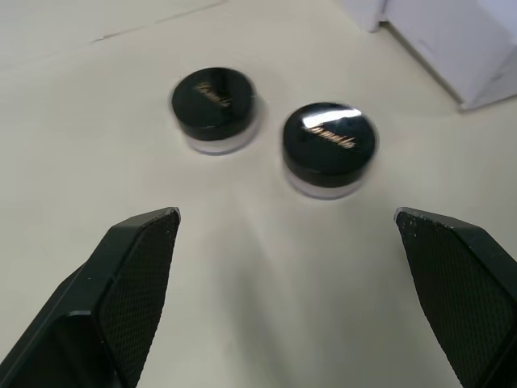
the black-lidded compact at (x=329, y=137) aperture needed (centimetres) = 5
